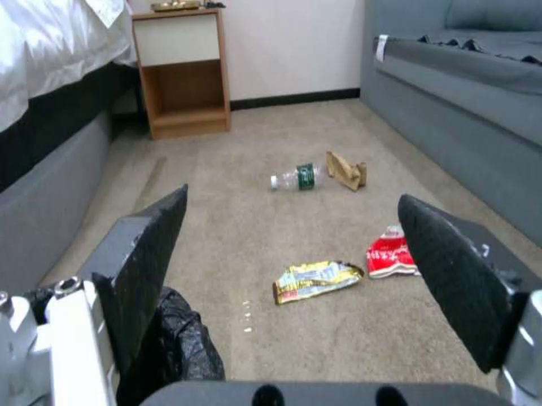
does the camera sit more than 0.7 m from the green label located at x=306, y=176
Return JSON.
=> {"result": true}
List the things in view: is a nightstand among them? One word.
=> Yes
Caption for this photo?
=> A gripper faces litter scattered on a bedroom carpet.
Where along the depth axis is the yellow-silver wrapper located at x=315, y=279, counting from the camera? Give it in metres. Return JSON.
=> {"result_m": 0.631}
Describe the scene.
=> A gripper is held over a beige carpet in a room with a bed on the left and a grey sofa on the right. Some litter lies on the floor, including a plastic bottle, wrappers and a crumpled brown item. A small wooden nightstand stands near the far wall.
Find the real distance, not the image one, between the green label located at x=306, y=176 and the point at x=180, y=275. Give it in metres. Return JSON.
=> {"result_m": 0.462}
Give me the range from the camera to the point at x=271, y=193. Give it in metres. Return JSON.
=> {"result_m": 0.943}
